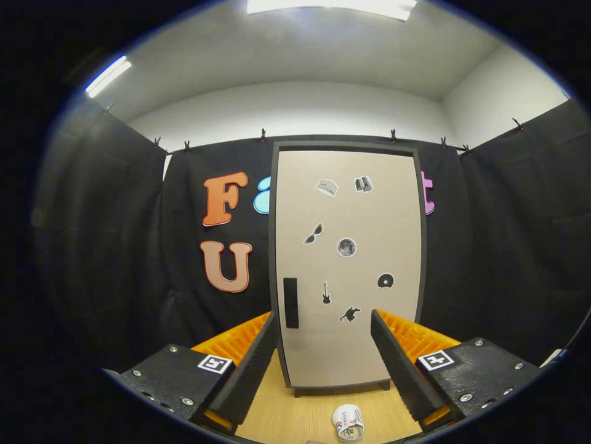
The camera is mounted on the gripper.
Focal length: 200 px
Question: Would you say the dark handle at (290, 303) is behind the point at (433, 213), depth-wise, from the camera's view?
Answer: No

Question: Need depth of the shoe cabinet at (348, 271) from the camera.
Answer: 42.0 centimetres

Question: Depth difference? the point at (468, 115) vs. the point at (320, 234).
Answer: 65.8 centimetres

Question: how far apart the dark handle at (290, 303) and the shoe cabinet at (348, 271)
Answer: 15.6 centimetres

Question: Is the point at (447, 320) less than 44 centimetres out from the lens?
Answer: No

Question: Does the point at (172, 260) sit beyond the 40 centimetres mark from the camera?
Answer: Yes

